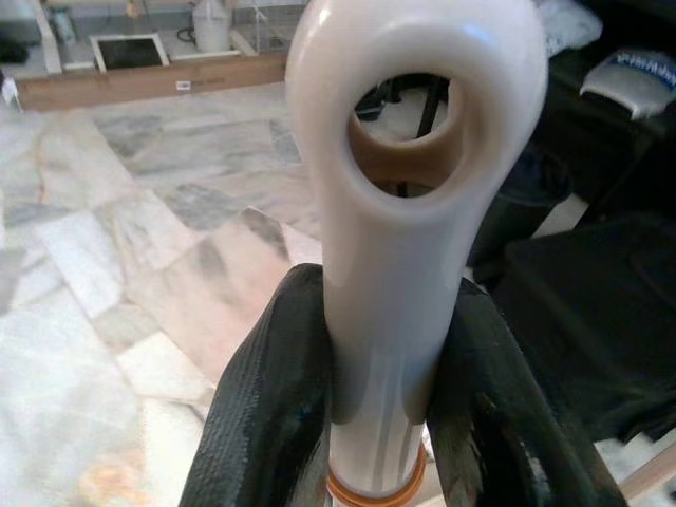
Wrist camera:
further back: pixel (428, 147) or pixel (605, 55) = pixel (605, 55)
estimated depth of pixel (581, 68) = 0.979m
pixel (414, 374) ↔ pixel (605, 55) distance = 1.222m
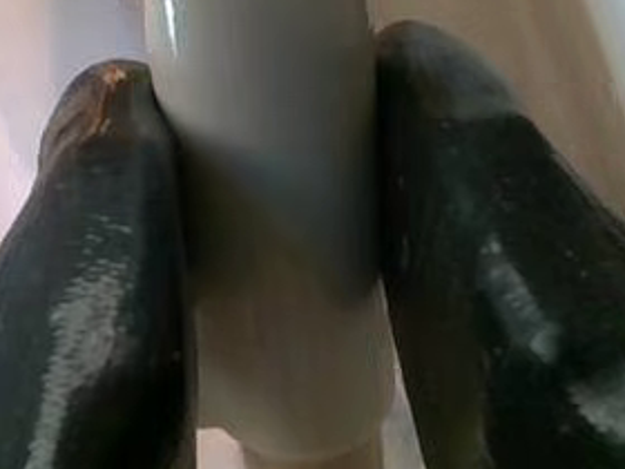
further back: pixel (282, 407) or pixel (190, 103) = pixel (282, 407)
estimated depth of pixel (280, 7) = 0.077m
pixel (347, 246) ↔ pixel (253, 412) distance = 0.025m
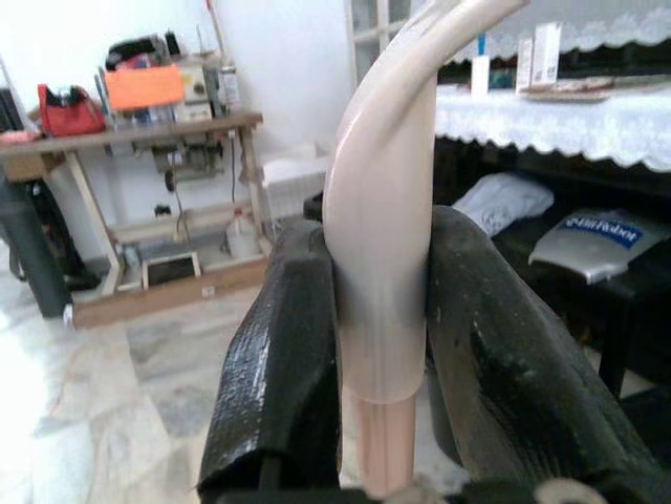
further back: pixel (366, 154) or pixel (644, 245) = pixel (644, 245)
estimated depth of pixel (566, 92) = 0.803m
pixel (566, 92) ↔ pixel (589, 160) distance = 0.135m
